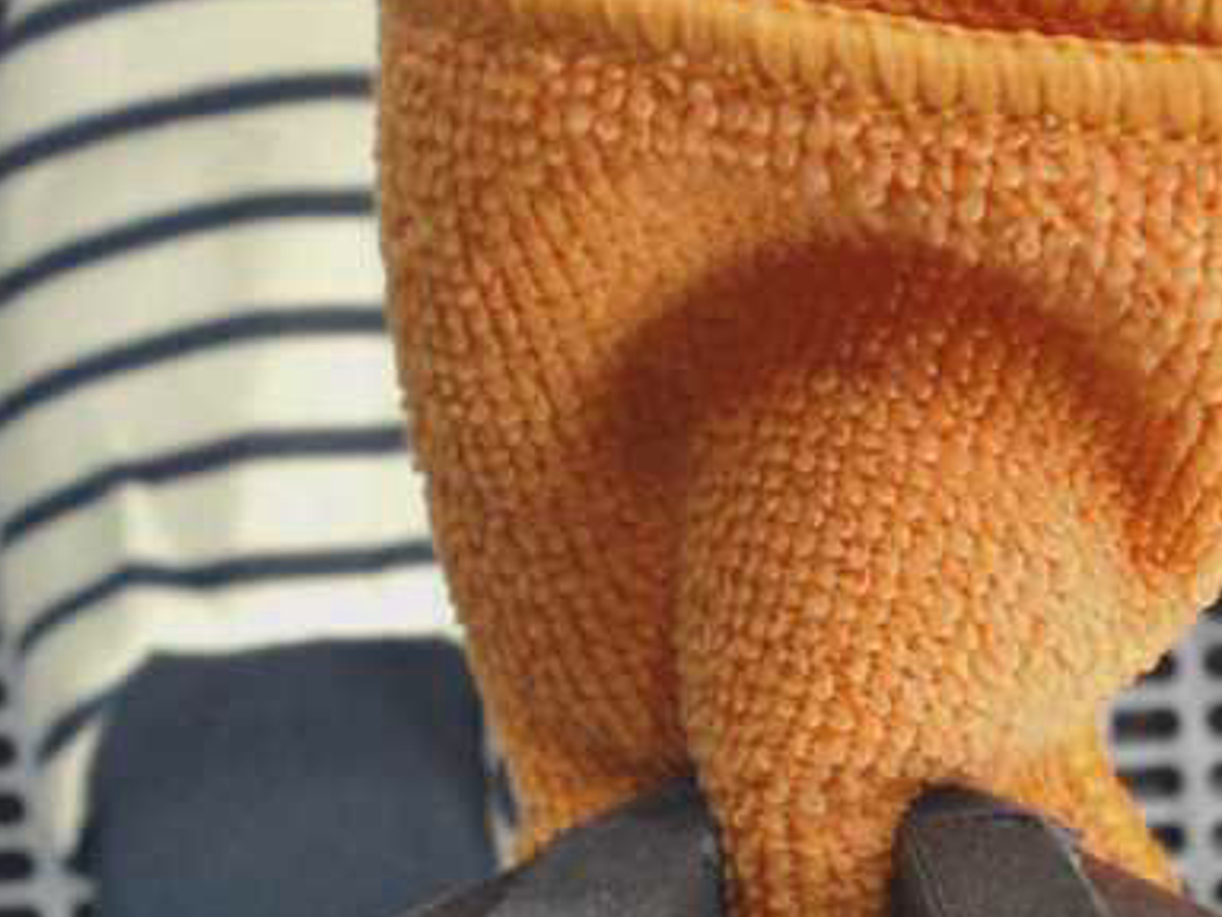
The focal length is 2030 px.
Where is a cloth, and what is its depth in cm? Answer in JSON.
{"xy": [287, 791], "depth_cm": 38.1}
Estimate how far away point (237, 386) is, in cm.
35.0
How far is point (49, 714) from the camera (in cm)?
37.0
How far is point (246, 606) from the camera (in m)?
0.35
